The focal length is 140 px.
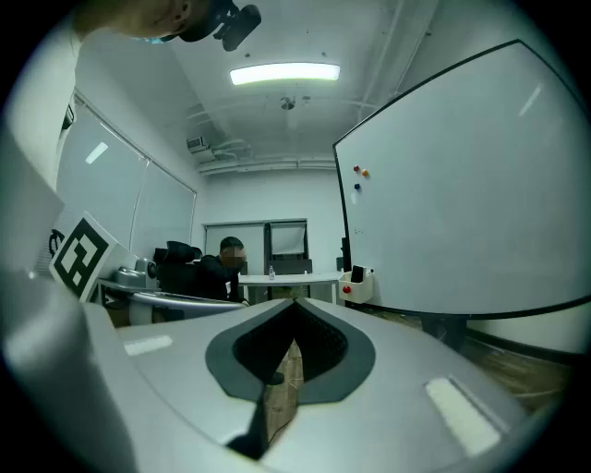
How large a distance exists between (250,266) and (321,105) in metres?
3.191

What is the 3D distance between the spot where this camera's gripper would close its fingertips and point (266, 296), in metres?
2.741

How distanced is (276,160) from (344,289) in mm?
2530

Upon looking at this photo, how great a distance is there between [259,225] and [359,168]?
2.303 metres

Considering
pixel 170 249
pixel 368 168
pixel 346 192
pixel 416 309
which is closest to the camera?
pixel 416 309

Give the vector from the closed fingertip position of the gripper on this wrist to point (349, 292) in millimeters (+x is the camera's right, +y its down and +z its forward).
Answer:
(217, 179, 401)

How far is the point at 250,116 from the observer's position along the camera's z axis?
2003mm

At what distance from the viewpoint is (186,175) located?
2.100 metres

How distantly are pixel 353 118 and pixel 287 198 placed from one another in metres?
2.026

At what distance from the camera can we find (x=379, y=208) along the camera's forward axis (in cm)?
52.4

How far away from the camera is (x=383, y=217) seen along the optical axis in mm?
505

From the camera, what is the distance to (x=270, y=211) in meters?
2.636

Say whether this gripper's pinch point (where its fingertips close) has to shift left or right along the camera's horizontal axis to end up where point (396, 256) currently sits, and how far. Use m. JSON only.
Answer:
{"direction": "right", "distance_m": 0.381}

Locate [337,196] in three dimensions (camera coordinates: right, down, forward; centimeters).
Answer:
(82.5, -74.9, 268.4)

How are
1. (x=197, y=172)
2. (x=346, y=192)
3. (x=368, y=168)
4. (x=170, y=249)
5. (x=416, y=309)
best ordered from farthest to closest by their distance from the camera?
(x=197, y=172) > (x=170, y=249) > (x=346, y=192) > (x=368, y=168) > (x=416, y=309)

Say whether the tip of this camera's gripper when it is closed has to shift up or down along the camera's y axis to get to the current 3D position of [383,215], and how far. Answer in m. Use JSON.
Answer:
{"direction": "up", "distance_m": 0.125}

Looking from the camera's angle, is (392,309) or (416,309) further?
(392,309)

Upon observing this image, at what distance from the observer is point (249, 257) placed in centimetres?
256.9

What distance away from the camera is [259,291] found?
2.386 metres

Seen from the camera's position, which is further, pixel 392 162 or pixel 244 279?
pixel 244 279

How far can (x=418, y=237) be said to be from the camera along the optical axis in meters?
0.386

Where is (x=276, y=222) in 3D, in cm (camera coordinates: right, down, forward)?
(-39.0, -22.5, 271.3)

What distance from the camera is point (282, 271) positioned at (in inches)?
91.94

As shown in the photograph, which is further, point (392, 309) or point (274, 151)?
point (274, 151)

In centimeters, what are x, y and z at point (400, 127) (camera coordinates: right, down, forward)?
(43.0, -44.1, 41.1)

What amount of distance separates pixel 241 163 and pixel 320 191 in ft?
5.384

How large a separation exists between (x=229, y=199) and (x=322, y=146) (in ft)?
7.484
